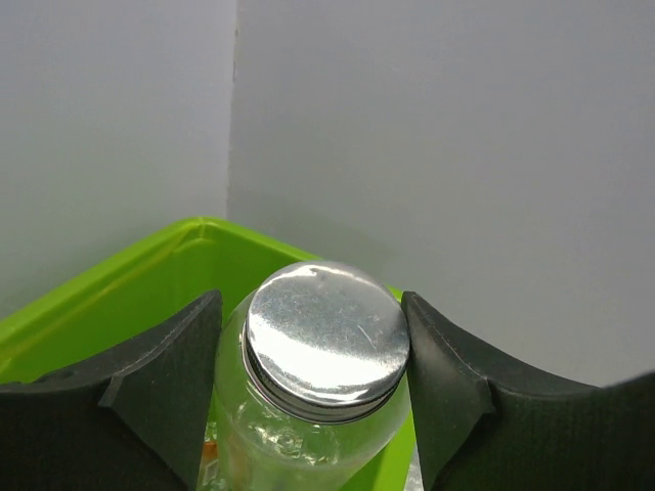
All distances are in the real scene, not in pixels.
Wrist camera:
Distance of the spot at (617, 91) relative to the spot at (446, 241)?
About 0.218 m.

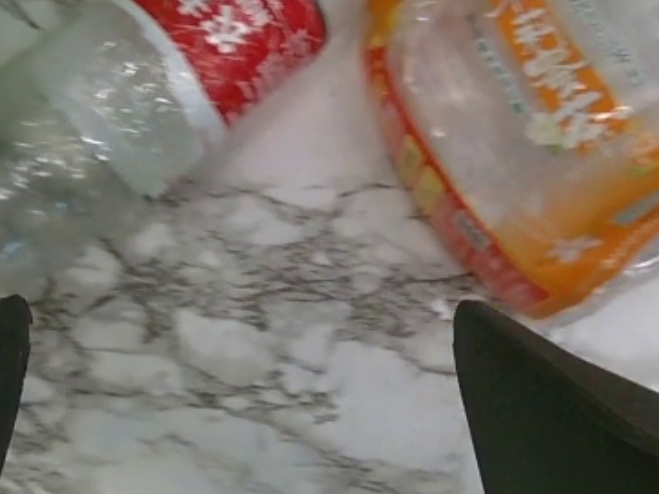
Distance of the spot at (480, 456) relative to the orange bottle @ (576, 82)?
About 0.152 m.

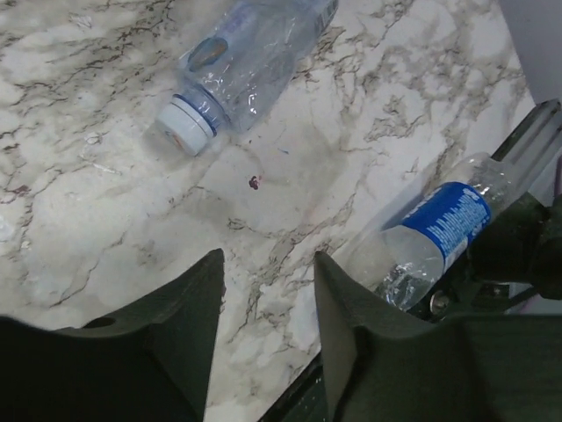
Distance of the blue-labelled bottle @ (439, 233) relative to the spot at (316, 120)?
About 0.136 m.

